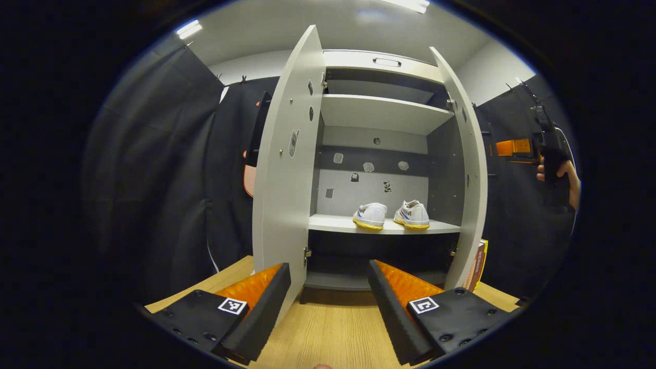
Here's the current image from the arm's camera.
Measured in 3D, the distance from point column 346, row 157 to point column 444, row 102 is 49.1 cm.
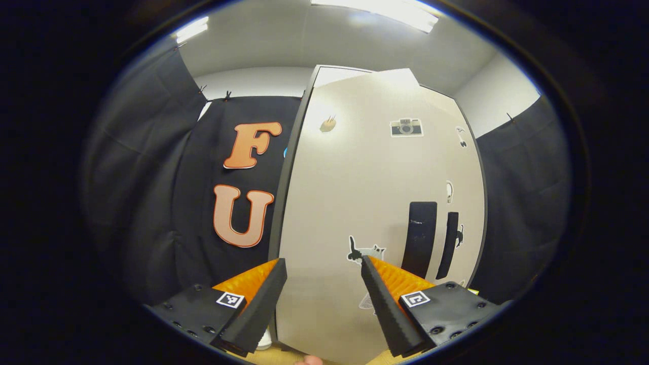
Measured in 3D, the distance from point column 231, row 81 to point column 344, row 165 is 150.9 cm.
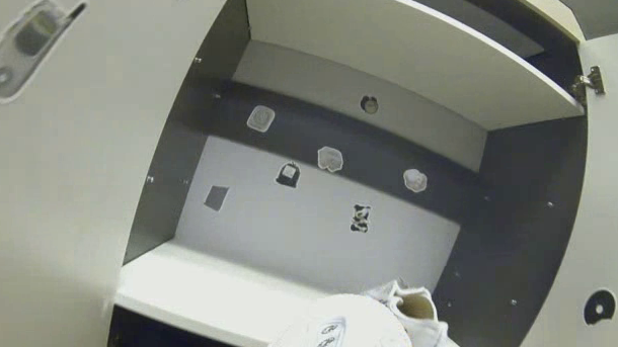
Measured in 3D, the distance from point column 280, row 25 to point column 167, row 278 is 44.5 cm.
